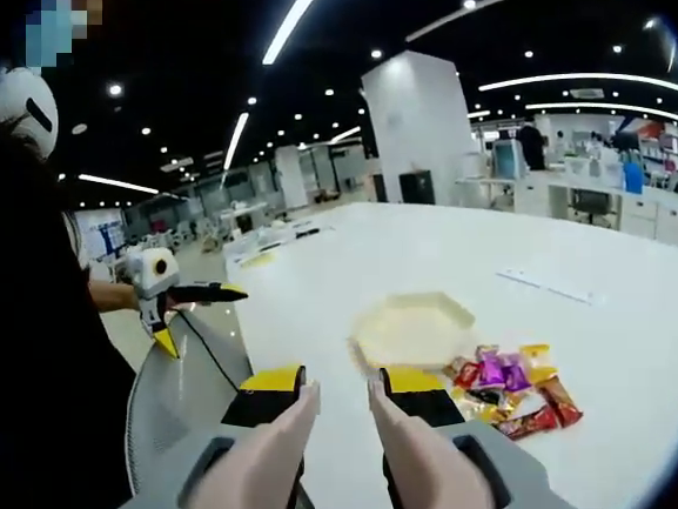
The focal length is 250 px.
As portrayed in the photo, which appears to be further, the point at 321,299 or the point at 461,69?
the point at 461,69

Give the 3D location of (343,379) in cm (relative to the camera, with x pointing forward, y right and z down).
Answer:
(35.1, 0.7, 19.2)

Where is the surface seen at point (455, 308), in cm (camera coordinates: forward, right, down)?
(40.9, 21.1, 9.7)

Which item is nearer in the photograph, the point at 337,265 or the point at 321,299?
the point at 321,299

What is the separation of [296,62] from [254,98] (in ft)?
3.55

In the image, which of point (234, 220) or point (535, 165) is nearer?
point (535, 165)

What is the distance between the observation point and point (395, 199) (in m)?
3.57

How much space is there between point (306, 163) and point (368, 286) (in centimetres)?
560.6

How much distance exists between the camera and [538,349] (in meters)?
0.26

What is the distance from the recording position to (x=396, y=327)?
43.7 cm

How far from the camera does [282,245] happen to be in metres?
1.24

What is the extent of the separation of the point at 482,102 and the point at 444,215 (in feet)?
18.70

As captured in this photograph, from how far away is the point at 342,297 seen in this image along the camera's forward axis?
602 mm

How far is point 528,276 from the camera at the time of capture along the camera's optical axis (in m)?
0.47

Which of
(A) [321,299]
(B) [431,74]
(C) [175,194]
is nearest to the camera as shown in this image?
(A) [321,299]

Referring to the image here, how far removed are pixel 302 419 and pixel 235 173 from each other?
6474 mm

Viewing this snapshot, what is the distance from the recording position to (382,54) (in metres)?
2.51

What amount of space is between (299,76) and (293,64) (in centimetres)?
42.1

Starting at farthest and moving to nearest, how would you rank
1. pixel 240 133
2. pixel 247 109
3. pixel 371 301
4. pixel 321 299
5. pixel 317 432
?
pixel 240 133
pixel 247 109
pixel 321 299
pixel 371 301
pixel 317 432

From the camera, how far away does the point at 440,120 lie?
8.911 ft

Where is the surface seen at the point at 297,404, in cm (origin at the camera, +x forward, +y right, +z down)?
(7.3, -1.4, 5.1)

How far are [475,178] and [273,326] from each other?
8.707 feet

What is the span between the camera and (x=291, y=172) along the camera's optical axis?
18.360 ft
